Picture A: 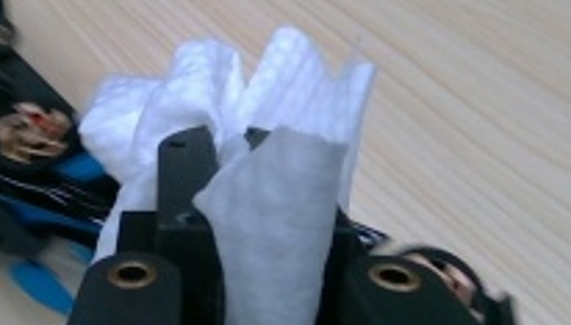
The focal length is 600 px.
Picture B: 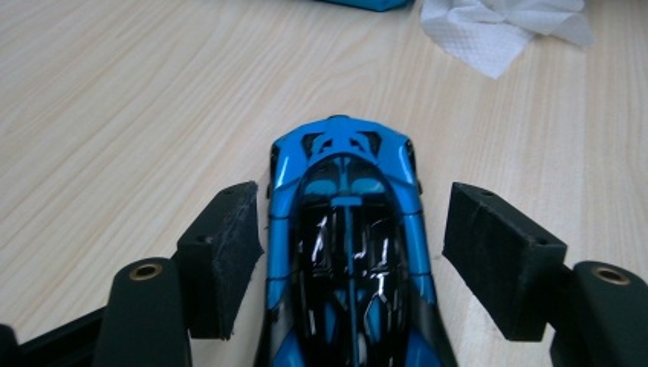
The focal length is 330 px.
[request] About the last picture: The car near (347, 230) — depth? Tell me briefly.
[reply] The depth is 4.9 inches.
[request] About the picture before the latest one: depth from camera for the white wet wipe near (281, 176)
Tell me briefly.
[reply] I'd say 2.8 inches.
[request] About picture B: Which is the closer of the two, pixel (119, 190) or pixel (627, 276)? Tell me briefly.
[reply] Pixel (627, 276) is nearer the lens.
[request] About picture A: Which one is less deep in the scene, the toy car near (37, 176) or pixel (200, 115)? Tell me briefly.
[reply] The nearer one is pixel (200, 115).
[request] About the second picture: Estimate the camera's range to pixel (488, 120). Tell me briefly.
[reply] Roughly 7.5 inches from the viewpoint.
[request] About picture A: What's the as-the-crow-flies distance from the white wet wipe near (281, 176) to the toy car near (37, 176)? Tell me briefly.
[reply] I get 3.4 inches.
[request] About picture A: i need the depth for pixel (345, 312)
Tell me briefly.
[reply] That's 2.8 inches.
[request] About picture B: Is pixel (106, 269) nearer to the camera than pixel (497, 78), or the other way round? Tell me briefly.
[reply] Pixel (106, 269).
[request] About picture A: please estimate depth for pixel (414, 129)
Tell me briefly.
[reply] About 9.6 inches from the camera.
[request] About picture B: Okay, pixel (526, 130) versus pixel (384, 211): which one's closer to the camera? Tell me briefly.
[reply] It's pixel (384, 211).
